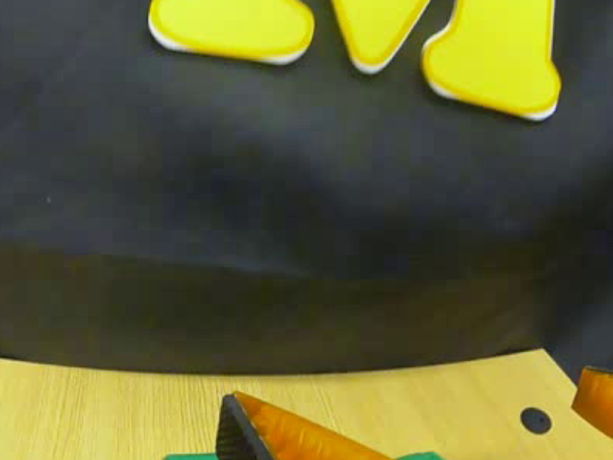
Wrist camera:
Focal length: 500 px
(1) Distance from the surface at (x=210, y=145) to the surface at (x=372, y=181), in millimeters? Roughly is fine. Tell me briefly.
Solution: It comes to 165 mm.
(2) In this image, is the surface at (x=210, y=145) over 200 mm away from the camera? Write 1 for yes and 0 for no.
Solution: 1
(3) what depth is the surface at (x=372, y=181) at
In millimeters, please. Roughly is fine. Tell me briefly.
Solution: 467 mm.
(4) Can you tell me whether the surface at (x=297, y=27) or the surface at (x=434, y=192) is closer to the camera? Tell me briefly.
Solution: The surface at (x=297, y=27) is nearer.
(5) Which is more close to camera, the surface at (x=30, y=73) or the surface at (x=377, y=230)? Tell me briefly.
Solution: Looks like the surface at (x=30, y=73).
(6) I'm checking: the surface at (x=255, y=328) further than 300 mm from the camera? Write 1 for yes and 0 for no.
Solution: 1
